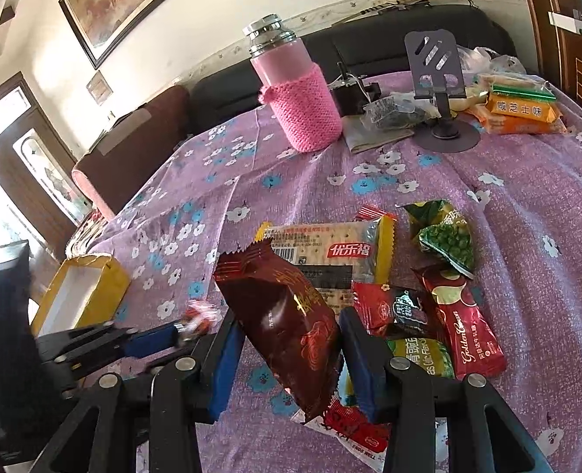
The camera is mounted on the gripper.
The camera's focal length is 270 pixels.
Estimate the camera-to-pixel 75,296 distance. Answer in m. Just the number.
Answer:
0.35
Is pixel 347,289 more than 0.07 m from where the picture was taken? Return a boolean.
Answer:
true
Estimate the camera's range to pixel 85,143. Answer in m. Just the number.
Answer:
2.34
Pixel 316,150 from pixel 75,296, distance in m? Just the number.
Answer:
0.46
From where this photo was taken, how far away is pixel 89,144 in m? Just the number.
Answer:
2.34
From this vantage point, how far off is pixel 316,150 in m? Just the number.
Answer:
0.34
